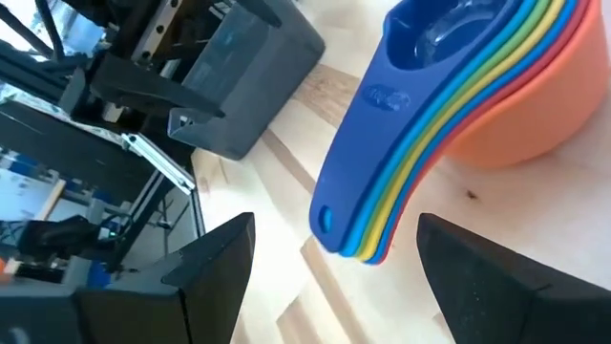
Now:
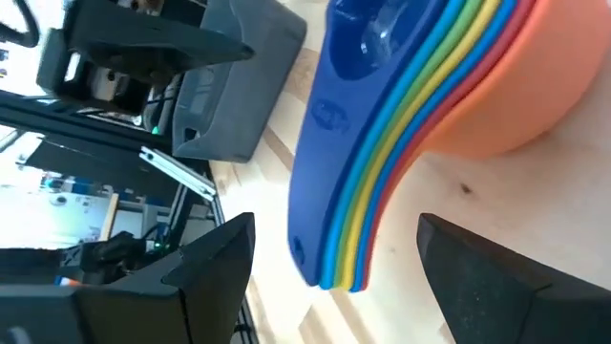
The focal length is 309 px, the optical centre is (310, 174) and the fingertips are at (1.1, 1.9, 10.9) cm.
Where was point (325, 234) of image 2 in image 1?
[361, 203]
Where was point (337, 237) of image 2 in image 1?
[371, 210]
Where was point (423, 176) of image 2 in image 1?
[430, 179]
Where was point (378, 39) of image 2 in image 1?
[431, 45]
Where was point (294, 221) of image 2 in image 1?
[325, 193]
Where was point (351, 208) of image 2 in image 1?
[389, 186]
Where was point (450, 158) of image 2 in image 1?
[458, 167]
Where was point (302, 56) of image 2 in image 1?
[316, 71]
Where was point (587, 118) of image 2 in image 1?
[586, 143]
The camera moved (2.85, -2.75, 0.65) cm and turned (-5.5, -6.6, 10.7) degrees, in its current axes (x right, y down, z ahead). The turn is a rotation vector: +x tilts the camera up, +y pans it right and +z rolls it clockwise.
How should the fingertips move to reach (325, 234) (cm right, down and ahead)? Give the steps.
Match in image 1: (361, 203)
Lens distortion: small
With the camera's turn undone = (361, 203) rotated by (5.5, 6.6, -10.7) degrees = (400, 160)
Shift in x = 400 - 325 = 75 px
Pixels from centre = 400 - 310 = 90 px
Depth = (focal length * move right - pixels from centre * move ahead) / shift = (309 * 2.85 - 90 * 0.65) / 75 = (880.65 - 58.5) / 75 = 822.15 / 75 = 11.0 cm
Right of the camera = (x - centre x) * depth / focal length = (325 - 310) * 11.0 / 309 = 0.5 cm
Down from the camera = (y - centre y) * depth / focal length = (234 - 174) * 11.0 / 309 = 2.1 cm
From the fingertips = (right, down, depth) - fingertips = (0.5, 2.1, 11.0) - (1.1, 1.9, 10.9) = (-0.6, 0.2, 0.1) cm
Would closing now pinch that exact spot? yes
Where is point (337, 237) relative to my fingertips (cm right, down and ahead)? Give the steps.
Match in image 1: (371, 210)
Lens distortion: small
With the camera's turn undone = (371, 210) rotated by (5.5, 6.6, -10.7) degrees = (411, 165)
Shift in x = 411 - 337 = 74 px
Pixels from centre = 411 - 310 = 101 px
Depth = (focal length * move right - pixels from centre * move ahead) / shift = (309 * 2.85 - 101 * 0.65) / 74 = (880.65 - 65.65) / 74 = 815 / 74 = 11.0 cm
Right of the camera = (x - centre x) * depth / focal length = (337 - 310) * 11.0 / 309 = 1.0 cm
Down from the camera = (y - centre y) * depth / focal length = (237 - 174) * 11.0 / 309 = 2.2 cm
From the fingertips = (right, down, depth) - fingertips = (1.0, 2.2, 11.0) - (1.1, 1.9, 10.9) = (-0.1, 0.3, 0.1) cm
Would closing now pinch that exact spot? yes
